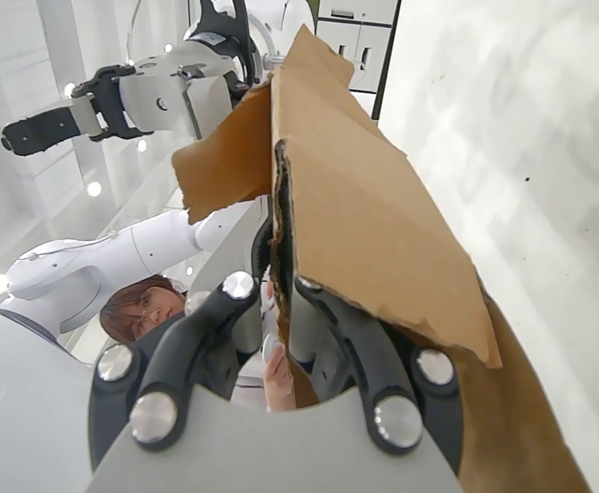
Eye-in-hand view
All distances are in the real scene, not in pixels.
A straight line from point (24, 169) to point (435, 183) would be 5.0 m long.
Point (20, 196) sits 3.9 m from the camera.
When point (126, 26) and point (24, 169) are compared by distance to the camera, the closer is point (24, 169).
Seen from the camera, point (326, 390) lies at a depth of 0.1 m.
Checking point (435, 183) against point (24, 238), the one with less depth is point (435, 183).
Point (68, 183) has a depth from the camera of 4.2 m.
